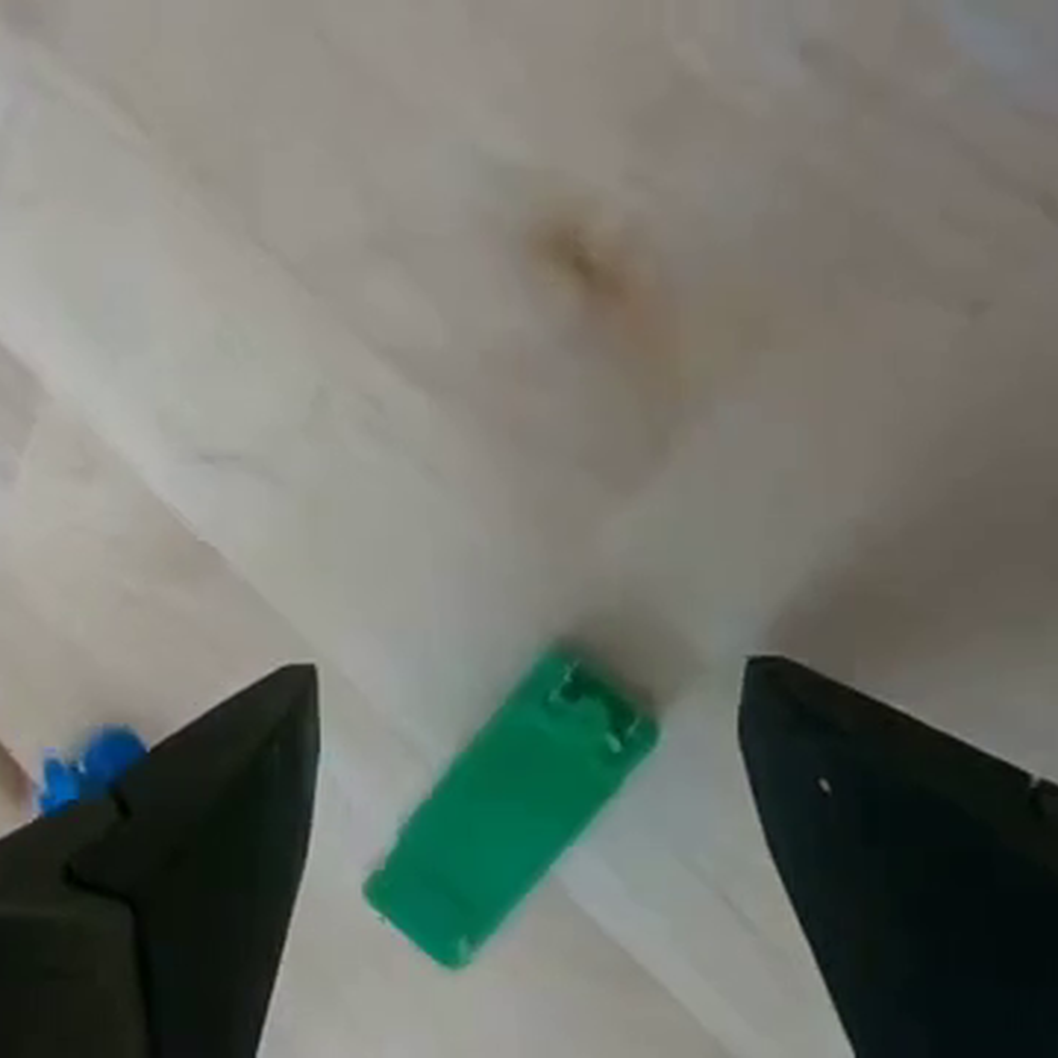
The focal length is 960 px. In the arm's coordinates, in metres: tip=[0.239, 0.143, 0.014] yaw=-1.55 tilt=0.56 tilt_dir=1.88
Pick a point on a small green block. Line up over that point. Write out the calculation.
Small green block: at (512, 809)
Spot straight below the gripper: (565, 651)
Gap right in the picture: about 0.000 m
Gap up in the picture: about -0.017 m
Picture right, in the arm's axes = (cos(yaw), sin(yaw)) = (cos(-1.55), sin(-1.55)) = (0.021, -1.000)
Picture up, in the arm's axes = (-sin(yaw), cos(yaw)) = (1.000, 0.021)
Move = gap right * picture right + gap up * picture up = 0.000 * (0.021, -1.000) + (-0.017) * (1.000, 0.021) = (-0.017, 0.000) m
Goal = tip + move = (0.239, 0.143) + (-0.017, 0.000) = (0.222, 0.143) m
Length of the move = sqrt((-0.017)^2 + 0.000^2) = 0.017 m
Lined up before moving (within 0.02 m)? 0.017 < 0.02, so yes
